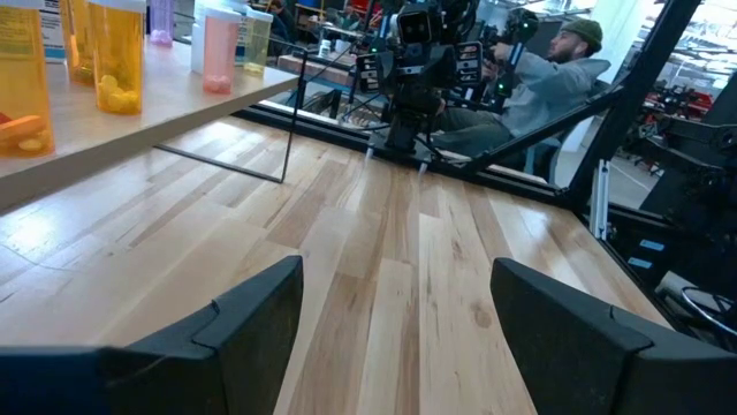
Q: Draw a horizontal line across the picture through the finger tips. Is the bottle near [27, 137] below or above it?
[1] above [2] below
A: [1]
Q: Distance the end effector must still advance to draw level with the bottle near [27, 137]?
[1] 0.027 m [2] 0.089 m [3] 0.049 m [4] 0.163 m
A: [3]
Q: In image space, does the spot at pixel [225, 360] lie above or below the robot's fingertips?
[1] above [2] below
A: [2]
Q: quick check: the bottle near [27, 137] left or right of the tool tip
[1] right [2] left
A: [2]
